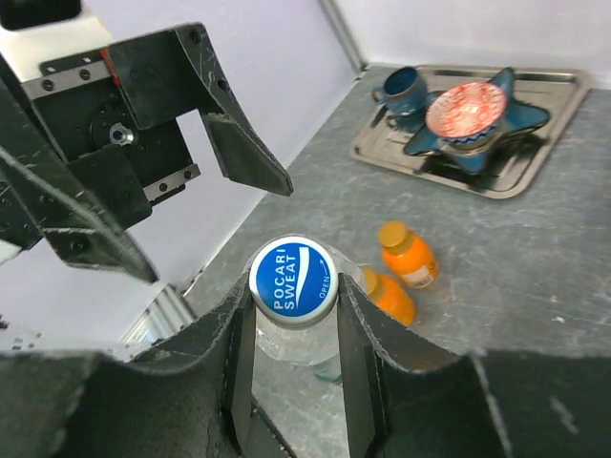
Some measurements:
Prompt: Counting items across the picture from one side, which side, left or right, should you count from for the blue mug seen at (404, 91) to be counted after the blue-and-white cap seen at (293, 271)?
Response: left

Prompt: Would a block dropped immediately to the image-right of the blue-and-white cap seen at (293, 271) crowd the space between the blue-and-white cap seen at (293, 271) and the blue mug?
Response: yes

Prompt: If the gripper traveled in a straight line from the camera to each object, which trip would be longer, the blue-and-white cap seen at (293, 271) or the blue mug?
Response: the blue mug

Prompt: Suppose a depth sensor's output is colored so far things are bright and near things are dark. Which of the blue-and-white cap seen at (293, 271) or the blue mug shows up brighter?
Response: the blue mug

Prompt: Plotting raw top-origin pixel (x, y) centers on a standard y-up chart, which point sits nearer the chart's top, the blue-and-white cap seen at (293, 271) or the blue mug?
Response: the blue-and-white cap

